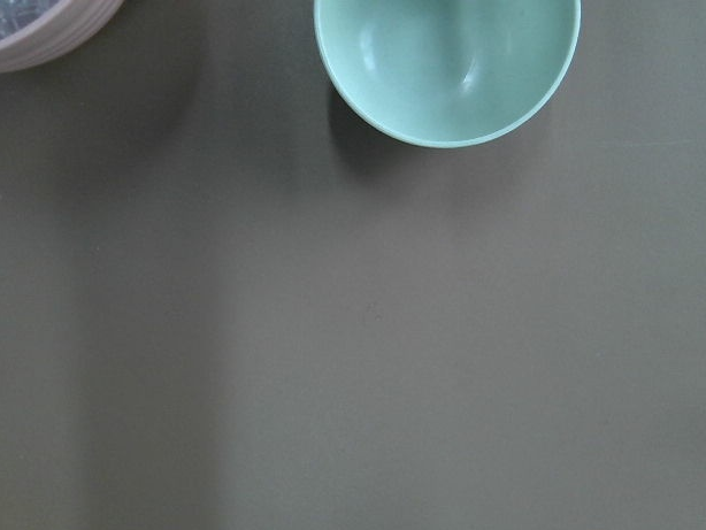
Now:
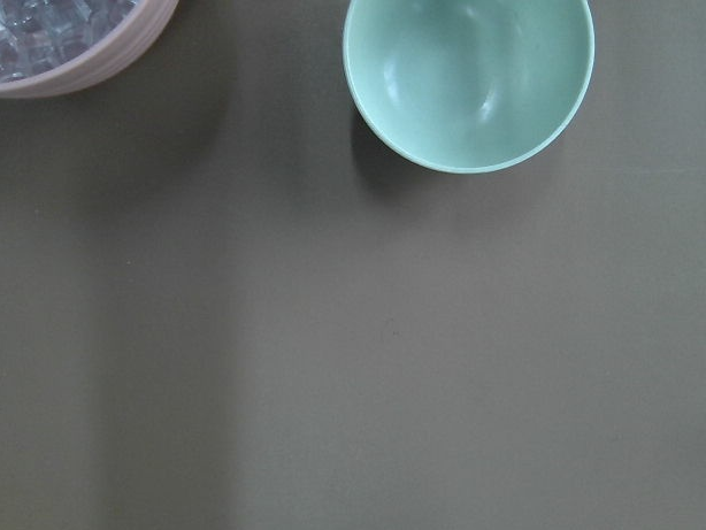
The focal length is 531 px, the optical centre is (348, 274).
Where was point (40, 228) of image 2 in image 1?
[4, 214]
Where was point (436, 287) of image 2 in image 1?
[420, 269]
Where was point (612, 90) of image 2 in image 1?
[599, 59]
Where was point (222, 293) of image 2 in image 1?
[197, 279]
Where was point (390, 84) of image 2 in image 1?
[368, 56]
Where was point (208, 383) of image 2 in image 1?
[185, 372]
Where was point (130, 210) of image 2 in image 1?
[98, 194]
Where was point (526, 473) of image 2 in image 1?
[515, 457]
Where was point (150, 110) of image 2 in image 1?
[115, 88]
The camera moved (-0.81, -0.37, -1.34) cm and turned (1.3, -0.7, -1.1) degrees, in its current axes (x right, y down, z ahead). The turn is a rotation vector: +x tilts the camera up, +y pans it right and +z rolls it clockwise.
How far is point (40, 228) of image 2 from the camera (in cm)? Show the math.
Same point in image 1: (4, 214)
Lens distortion: small
With the camera's turn undone = (4, 214) rotated by (-1.3, 0.7, 1.1) degrees = (15, 220)
Parallax in x = 15 − 40 = -25 px
Pixels from centre = 15 − 348 = -333 px
Depth = (focal length × move right − pixels from centre × move ahead) / parallax = (531 × (-0.81) − (-333) × (-1.34)) / (-25) = (-430.11 − 446.22) / (-25) = -876.33 / (-25) = 35.1 cm
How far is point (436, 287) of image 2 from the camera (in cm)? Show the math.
Same point in image 1: (420, 269)
Lens distortion: small
With the camera's turn undone = (420, 269) rotated by (-1.3, 0.7, 1.1) degrees = (427, 282)
Parallax in x = 427 − 436 = -9 px, too small to triangulate
Depth ≈ 35.1 cm
